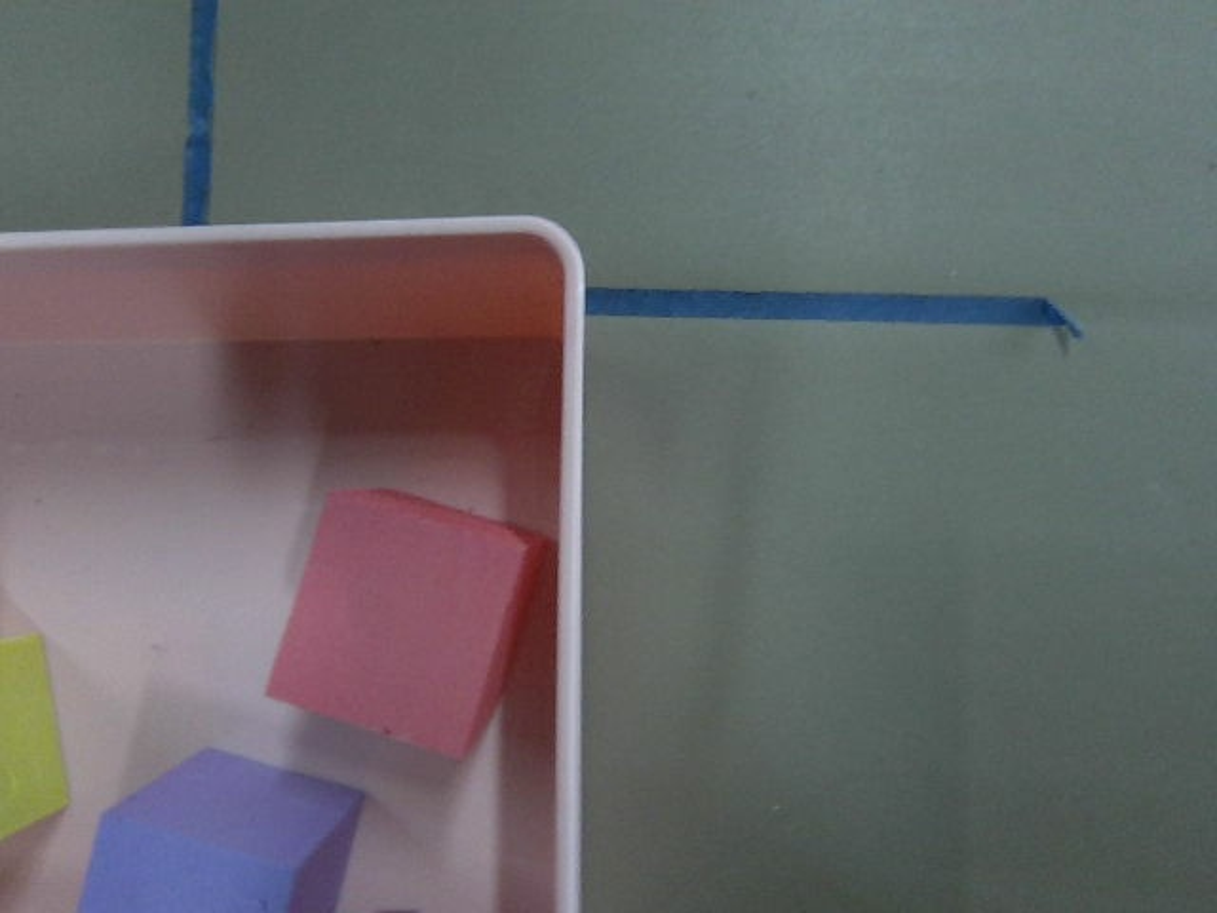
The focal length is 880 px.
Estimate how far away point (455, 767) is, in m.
0.311
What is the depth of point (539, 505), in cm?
31.3
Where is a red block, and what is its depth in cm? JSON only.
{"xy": [415, 588], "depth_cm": 25.5}
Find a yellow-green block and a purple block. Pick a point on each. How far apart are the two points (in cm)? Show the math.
Yellow-green block: at (31, 756), depth ≈ 30.4 cm
Purple block: at (231, 835), depth ≈ 26.0 cm
Offset across the image ≈ 8.9 cm
Depth offset = 30.4 - 26.0 = 4.4 cm
Distance = sqrt(offset across the image^2 + depth offset^2) = sqrt(8.9^2 + 4.4^2) = 9.9 cm
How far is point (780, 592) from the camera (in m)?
0.309
